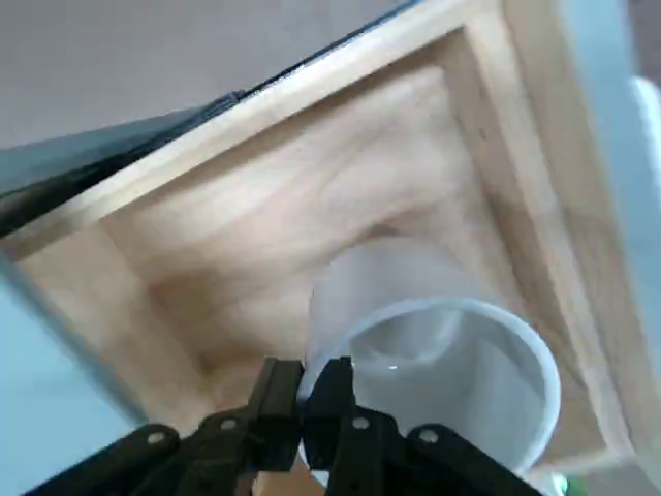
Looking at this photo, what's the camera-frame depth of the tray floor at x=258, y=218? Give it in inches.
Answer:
11.7 inches
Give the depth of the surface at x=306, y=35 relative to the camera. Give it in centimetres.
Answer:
39.2 centimetres
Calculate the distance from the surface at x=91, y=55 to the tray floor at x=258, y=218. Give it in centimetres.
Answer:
28.8 centimetres
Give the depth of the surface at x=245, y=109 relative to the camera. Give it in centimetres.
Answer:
17.7 centimetres
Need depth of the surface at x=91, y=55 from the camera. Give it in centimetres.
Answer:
41.0 centimetres
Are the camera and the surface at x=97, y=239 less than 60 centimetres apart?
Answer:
Yes
